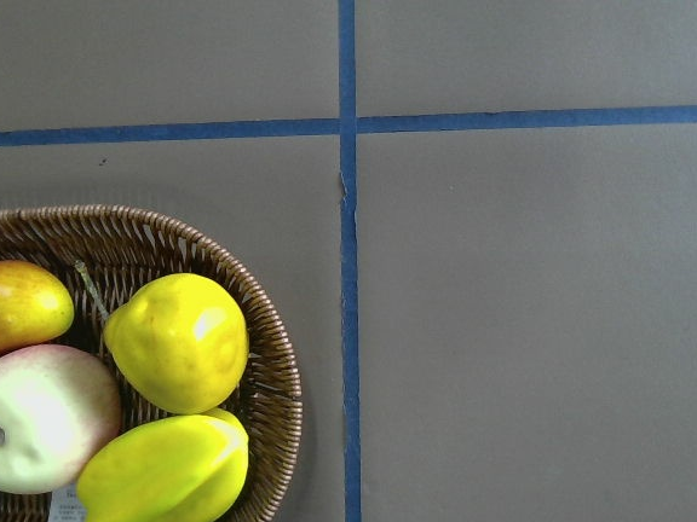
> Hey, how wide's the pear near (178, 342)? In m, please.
0.067m
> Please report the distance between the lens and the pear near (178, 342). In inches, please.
10.9in
